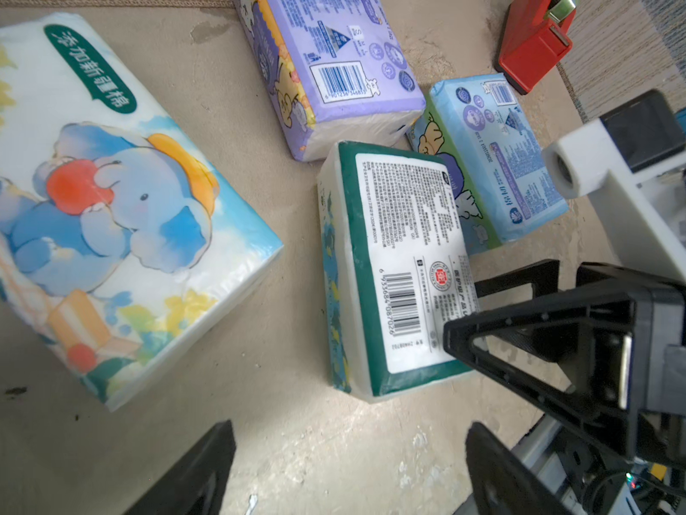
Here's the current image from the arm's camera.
If you measured straight from the spot at (22, 360) to the spot at (281, 159) with a ruler, what would you get? Round it. Don't use digits.
Answer:
sixteen centimetres
If you measured straight from the spot at (141, 351) to the spot at (100, 71) with a ruler, what would you get? Round it. Don't use digits.
Answer:
eleven centimetres
If you measured straight from the spot at (637, 208) to the spot at (377, 421) with a ruler, what would you get? Round it. Don't use digits.
Answer:
eighteen centimetres
Please report the distance between the lens and the spot at (100, 71). Round it. Don't use digits.
Answer:
twelve centimetres
Quick one: depth of the spot at (141, 351)? Round it. Don't use digits.
Answer:
eleven centimetres
From the camera, how far is the spot at (281, 159)? Round it. Don't use digits.
Answer:
twenty centimetres
